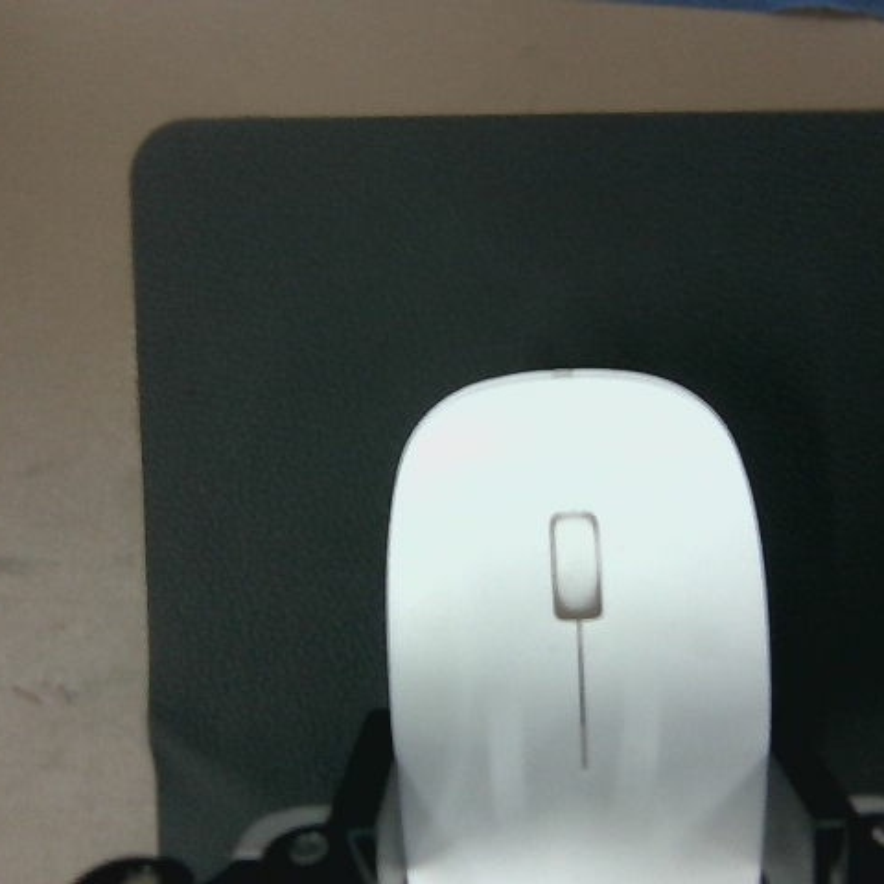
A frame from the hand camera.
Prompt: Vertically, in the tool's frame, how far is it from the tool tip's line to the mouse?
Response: Up by 0.034 metres.

